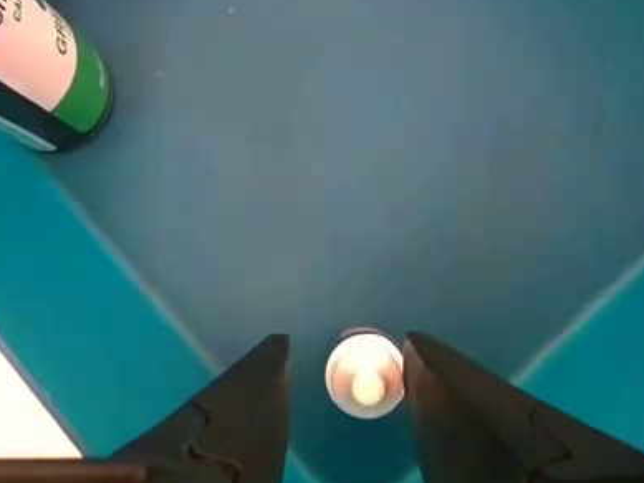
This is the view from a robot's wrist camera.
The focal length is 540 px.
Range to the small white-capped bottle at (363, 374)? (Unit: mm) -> 109 millimetres.
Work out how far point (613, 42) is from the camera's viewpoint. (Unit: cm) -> 15.3 centimetres.
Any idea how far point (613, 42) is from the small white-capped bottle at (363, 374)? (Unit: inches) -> 4.7 inches.
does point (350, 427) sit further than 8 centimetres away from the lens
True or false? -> True.
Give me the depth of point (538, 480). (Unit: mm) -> 57 millimetres.
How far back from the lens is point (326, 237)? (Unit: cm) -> 15.1 centimetres.
